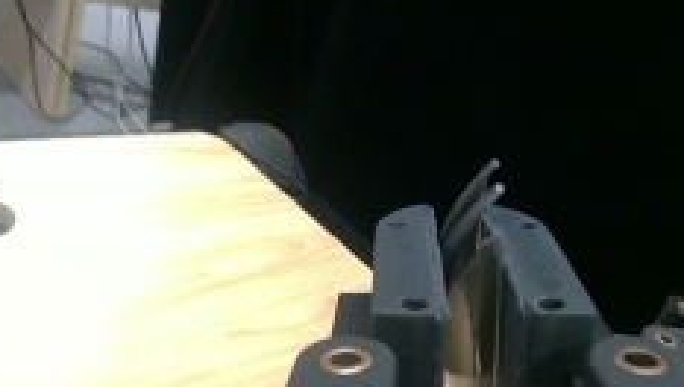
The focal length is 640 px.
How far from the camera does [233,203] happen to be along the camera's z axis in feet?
1.779

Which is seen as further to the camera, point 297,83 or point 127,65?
point 127,65

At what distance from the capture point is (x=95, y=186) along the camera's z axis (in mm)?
495

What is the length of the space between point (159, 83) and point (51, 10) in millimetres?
307

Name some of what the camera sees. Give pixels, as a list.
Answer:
- tines (474, 186)

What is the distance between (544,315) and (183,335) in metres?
0.347

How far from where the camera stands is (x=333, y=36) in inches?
58.69

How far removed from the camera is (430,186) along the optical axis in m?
1.335

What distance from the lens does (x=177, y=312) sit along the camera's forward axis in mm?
410

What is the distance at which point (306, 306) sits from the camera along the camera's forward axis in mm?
462

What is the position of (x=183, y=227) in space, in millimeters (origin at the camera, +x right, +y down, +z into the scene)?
(-118, 26, 489)

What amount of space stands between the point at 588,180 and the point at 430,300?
1.089 meters

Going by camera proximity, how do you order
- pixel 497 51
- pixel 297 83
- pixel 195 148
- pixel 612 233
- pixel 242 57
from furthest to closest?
pixel 297 83 > pixel 242 57 > pixel 497 51 > pixel 612 233 > pixel 195 148

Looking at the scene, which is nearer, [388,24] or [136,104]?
[388,24]

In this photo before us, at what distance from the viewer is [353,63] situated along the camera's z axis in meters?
1.454

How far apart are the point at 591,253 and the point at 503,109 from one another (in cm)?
31.3

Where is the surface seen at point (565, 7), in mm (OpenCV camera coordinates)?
(387, -322, 1091)

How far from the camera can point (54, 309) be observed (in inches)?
14.84
